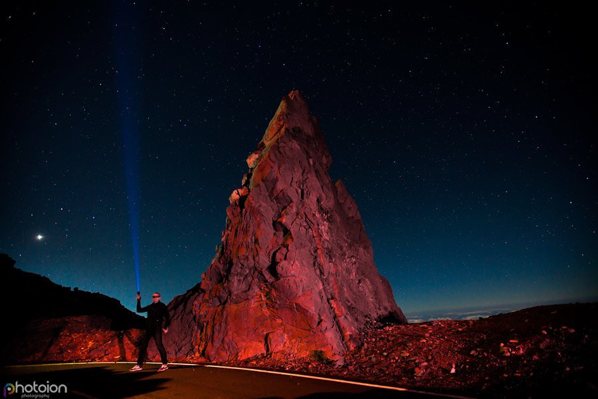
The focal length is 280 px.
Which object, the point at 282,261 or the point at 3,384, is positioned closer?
the point at 3,384

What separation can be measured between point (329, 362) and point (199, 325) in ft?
22.4

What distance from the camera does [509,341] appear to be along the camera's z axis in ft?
31.7

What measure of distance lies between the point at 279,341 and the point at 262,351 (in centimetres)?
82

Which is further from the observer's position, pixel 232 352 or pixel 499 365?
pixel 232 352

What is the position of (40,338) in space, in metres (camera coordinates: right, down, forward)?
(-14.47, 7.74, 15.69)

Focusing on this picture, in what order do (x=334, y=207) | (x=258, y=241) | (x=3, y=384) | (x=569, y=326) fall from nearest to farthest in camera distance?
(x=3, y=384) < (x=569, y=326) < (x=258, y=241) < (x=334, y=207)

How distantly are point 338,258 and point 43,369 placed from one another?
14.3 m

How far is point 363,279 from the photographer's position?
20.0 meters

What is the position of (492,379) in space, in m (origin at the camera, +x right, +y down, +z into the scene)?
(5.10, 4.73, 7.39)

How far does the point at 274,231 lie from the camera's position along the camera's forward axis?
15609 millimetres

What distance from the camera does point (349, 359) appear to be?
1177cm

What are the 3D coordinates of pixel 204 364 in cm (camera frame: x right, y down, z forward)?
(-354, 619, 1055)

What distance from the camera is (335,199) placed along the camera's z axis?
2108cm

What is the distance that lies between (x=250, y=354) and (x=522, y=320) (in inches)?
461

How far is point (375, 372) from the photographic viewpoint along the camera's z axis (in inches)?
390

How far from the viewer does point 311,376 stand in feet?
25.6

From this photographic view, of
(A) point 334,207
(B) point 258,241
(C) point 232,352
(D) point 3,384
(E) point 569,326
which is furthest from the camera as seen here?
(A) point 334,207

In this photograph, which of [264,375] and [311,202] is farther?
[311,202]

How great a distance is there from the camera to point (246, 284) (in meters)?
14.6

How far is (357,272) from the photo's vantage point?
19.7 metres

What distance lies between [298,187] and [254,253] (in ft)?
15.8

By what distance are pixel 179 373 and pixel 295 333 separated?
5257mm
